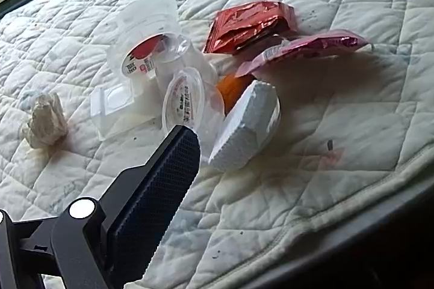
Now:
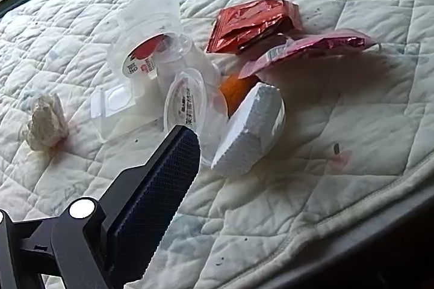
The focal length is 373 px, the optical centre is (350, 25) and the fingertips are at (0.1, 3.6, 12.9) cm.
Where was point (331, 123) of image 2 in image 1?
[325, 121]
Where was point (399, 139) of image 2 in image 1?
[391, 136]
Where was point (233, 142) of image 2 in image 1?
[230, 137]
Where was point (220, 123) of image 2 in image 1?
[217, 120]
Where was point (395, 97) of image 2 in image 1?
[387, 95]
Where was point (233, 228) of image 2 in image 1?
[229, 222]
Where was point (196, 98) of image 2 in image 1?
[194, 96]
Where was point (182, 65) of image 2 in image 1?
[180, 64]
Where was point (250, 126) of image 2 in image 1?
[246, 121]
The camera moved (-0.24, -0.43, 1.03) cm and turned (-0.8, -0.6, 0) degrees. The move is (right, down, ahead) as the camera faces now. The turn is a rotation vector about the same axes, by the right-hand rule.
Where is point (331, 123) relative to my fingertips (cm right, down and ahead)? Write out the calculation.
In image 1: (325, 121)
Lens distortion: small
With the camera's turn undone = (325, 121) rotated by (0.8, 0.6, 0) degrees = (329, 115)
Shift in y = 115 - 123 = -8 px, too small to triangulate
Depth ≈ 31.0 cm
Right of the camera ≈ -1.6 cm
Down from the camera ≈ 8.4 cm
From the fingertips = (right, down, depth) - fingertips = (-1.6, 8.4, 31.0) - (0.1, 3.6, 12.9) = (-1.7, 4.8, 18.1) cm
Between the fingers? no
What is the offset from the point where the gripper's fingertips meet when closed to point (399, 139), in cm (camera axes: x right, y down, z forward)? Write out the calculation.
In image 1: (391, 136)
Lens distortion: small
With the camera's turn undone = (391, 136) rotated by (0.8, 0.6, 0) degrees = (395, 130)
Shift in y = 130 - 139 = -9 px, too small to triangulate
Depth ≈ 28.4 cm
Right of the camera ≈ 3.9 cm
Down from the camera ≈ 9.1 cm
From the fingertips = (right, down, depth) - fingertips = (3.9, 9.1, 28.4) - (0.1, 3.6, 12.9) = (3.8, 5.5, 15.5) cm
Between the fingers? no
